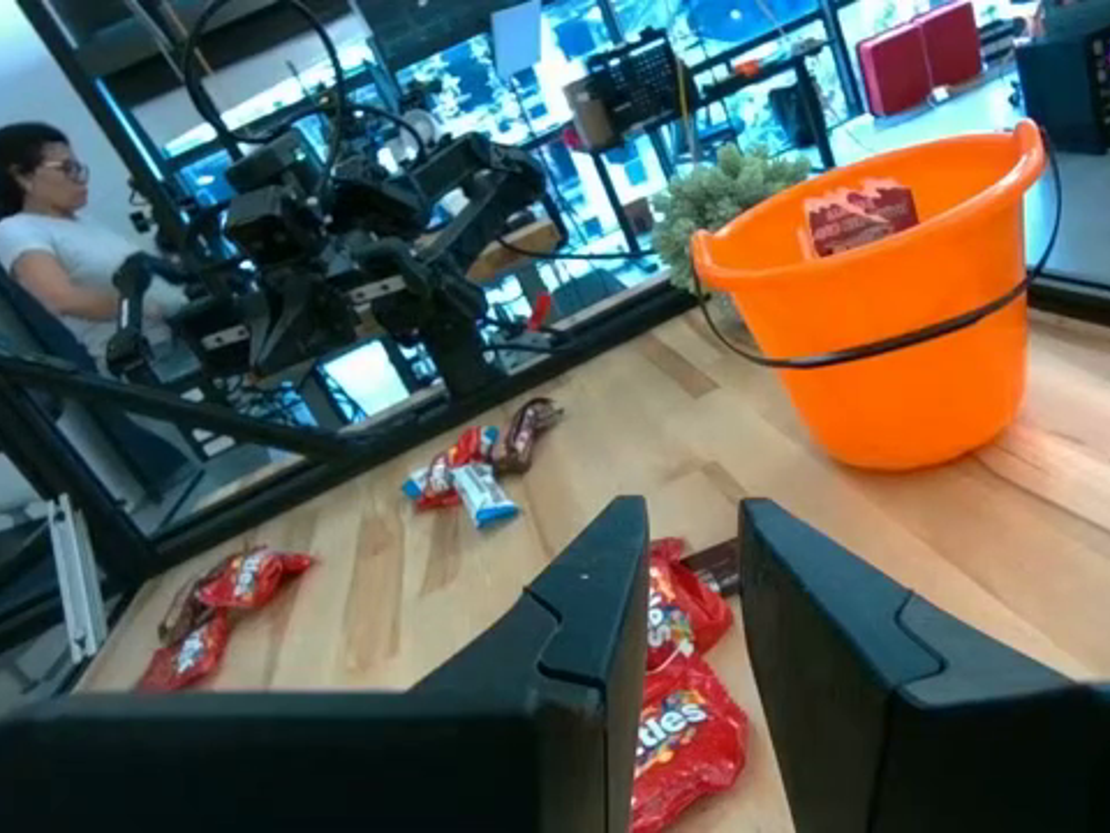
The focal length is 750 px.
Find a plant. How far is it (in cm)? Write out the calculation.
Position in the image: (706, 197)
Endpoints: (661, 257), (766, 153)
Size in pixels = sqrt((766 - 661)^2 + (257 - 153)^2) = 148 px
Physical size ≈ 11.7 cm
Distance = focal length * physical size / size in pixels = 750 * 11.7 / 148 = 59.3 cm
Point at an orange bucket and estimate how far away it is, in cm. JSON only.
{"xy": [903, 408], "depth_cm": 35.4}
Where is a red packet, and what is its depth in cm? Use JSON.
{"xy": [692, 720], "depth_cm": 29.6}
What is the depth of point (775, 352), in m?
0.365
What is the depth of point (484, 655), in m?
0.064
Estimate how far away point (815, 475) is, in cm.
42.3
